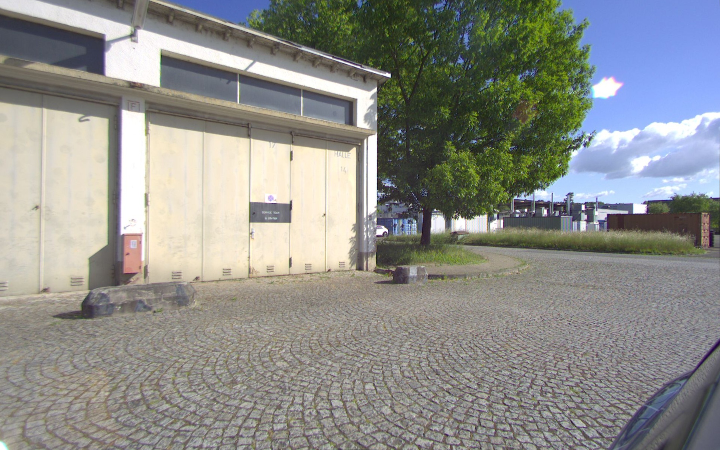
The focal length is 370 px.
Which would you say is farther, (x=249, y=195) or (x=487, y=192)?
(x=487, y=192)

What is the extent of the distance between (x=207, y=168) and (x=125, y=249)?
2358mm

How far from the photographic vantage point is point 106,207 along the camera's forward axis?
7.35 meters

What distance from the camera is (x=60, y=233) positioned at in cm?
693

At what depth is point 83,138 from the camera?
7.13 meters

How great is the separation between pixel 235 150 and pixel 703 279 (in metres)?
13.0

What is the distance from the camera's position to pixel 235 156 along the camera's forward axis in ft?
28.8

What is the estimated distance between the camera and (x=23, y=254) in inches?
261

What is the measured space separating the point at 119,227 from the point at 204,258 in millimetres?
1767

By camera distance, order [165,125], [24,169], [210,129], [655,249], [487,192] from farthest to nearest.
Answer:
1. [655,249]
2. [487,192]
3. [210,129]
4. [165,125]
5. [24,169]

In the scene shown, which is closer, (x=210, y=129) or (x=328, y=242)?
(x=210, y=129)

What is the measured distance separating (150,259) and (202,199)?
1.62m

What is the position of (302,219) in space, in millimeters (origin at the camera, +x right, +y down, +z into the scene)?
(-1386, -32, 9842)

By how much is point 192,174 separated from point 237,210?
1.24 meters

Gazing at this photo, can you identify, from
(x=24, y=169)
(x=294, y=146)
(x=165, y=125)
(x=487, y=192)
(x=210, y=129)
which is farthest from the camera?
(x=487, y=192)

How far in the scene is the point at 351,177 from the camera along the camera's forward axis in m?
10.7

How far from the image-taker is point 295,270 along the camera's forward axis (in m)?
9.70

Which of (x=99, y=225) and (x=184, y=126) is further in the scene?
(x=184, y=126)

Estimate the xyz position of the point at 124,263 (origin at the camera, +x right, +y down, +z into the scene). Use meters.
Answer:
(-4.45, 0.79, 7.19)

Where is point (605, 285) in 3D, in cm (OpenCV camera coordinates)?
(617, 153, 916)

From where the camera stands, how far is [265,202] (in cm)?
923

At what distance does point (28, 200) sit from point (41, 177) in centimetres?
45

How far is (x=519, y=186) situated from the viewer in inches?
618
